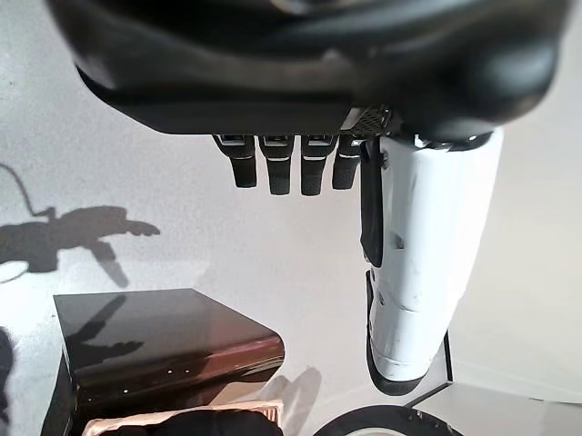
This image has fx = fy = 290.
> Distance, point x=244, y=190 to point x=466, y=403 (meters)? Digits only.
1.554
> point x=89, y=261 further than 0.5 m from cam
yes
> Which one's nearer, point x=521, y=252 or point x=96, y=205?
point x=96, y=205
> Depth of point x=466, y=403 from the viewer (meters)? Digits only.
1.487
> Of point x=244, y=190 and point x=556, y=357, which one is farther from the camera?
point x=556, y=357
